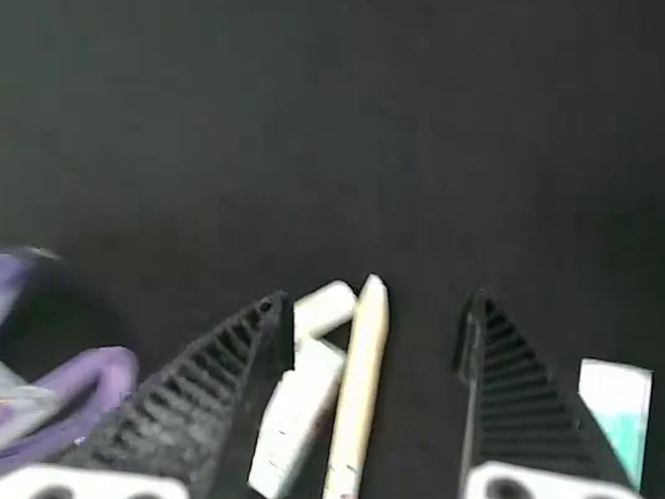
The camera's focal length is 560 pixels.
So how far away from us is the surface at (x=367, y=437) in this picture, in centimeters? The surface at (x=367, y=437) sits about 22.8 cm away.
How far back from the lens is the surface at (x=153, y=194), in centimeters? Roughly 30.1 cm.
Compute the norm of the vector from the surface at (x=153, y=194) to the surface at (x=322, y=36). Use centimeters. They're about 12.1 cm apart.
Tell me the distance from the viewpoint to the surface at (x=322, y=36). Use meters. Somewhere near 0.268 m.
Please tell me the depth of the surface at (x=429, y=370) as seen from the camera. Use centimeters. 22.1 cm from the camera.
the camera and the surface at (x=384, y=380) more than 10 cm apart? Yes.
